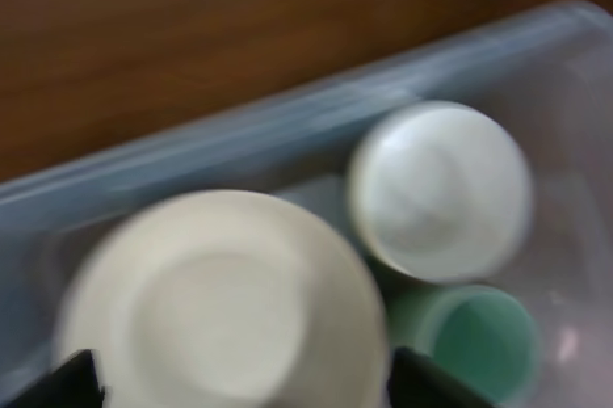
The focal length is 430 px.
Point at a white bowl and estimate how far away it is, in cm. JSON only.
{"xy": [223, 308], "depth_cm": 31.5}
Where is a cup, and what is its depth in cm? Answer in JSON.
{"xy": [465, 324], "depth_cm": 30.4}
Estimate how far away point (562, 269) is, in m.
0.37
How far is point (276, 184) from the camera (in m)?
0.34
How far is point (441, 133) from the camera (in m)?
0.29
